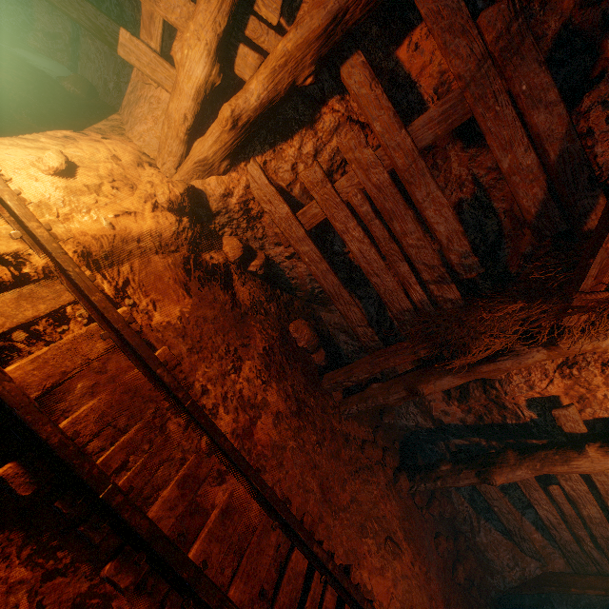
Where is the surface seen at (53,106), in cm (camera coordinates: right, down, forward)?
(-276, -219, 336)

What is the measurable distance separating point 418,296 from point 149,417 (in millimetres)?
2773

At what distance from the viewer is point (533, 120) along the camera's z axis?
7.82 feet

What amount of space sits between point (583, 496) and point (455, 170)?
4484 millimetres

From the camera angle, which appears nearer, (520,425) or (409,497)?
(520,425)

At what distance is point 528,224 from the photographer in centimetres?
272

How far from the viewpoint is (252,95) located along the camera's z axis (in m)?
2.66

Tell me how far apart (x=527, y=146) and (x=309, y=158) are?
194 cm

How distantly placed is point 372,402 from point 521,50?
141 inches

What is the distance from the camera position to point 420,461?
5242 mm

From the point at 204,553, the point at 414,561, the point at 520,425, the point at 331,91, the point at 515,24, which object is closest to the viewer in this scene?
the point at 204,553

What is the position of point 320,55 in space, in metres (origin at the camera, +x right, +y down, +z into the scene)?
(0.13, -2.00, 2.45)

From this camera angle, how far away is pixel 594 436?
345 cm

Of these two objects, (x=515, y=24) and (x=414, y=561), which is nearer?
(x=515, y=24)

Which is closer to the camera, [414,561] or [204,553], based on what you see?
[204,553]

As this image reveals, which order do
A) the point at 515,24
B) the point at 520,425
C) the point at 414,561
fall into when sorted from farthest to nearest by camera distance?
1. the point at 520,425
2. the point at 414,561
3. the point at 515,24

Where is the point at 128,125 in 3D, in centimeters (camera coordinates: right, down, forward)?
(-200, -204, 346)

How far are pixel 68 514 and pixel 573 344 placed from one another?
392cm

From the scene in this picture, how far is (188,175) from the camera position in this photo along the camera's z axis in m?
3.20

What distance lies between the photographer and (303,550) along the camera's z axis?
2600 millimetres

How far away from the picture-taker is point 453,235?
9.63 ft

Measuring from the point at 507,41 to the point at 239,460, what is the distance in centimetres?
376

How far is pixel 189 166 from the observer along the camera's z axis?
3.14 meters
